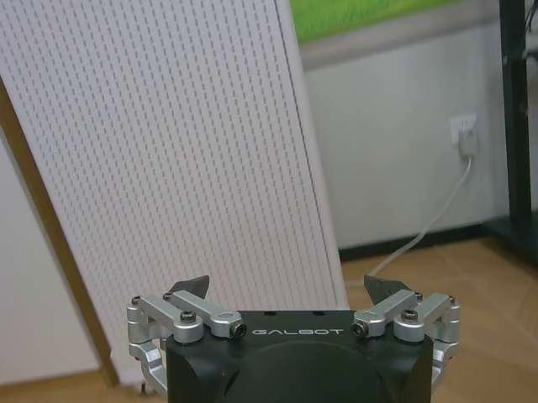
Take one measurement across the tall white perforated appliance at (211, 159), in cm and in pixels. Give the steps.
Actual size ≈ 54.1 cm
Edges: (47, 191), (316, 139)
Apparent size = sqrt((316 - 47)^2 + (191 - 139)^2) = 274 px
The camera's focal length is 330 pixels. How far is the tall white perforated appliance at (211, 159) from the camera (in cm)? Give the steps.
Distance = focal length * actual size / apparent size = 330 * 54.1 / 274 = 65.2 cm
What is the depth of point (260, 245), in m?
0.66
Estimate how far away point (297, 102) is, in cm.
59.4
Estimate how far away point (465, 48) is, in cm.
101.7
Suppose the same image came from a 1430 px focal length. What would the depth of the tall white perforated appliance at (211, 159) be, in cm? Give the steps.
Distance = focal length * actual size / apparent size = 1430 * 54.1 / 274 = 282.3 cm
